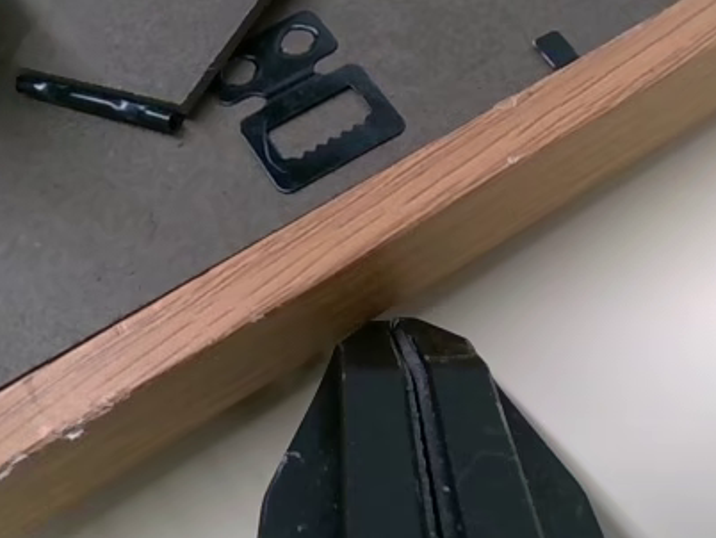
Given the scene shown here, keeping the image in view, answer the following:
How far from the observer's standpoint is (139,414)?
8.2cm

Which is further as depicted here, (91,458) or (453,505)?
(91,458)

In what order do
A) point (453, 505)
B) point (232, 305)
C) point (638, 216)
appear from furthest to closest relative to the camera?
1. point (638, 216)
2. point (232, 305)
3. point (453, 505)

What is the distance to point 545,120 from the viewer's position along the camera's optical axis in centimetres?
9.1

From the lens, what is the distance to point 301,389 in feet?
0.336

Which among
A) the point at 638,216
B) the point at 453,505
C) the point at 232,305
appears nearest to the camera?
the point at 453,505

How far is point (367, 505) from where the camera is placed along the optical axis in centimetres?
6.0

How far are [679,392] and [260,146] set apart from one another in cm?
6.7

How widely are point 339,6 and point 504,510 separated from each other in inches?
3.20

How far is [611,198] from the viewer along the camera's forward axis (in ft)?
0.375

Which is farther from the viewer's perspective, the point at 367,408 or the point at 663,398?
the point at 663,398

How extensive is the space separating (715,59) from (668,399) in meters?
0.047

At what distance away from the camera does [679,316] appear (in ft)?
0.337

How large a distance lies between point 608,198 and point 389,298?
0.044 metres

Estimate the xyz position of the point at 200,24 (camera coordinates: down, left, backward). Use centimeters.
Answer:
(-3.9, 2.5, -11.0)

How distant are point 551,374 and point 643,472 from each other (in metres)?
0.017

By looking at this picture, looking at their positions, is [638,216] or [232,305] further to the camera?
[638,216]

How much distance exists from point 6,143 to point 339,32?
0.054m

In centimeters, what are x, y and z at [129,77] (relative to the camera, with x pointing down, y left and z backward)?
(-3.0, 3.5, -10.7)

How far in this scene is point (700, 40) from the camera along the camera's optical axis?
9.5 cm

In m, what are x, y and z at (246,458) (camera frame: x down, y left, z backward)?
(0.027, 0.016, -0.101)

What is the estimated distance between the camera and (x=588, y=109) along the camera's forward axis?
0.091 m

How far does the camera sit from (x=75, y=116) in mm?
106
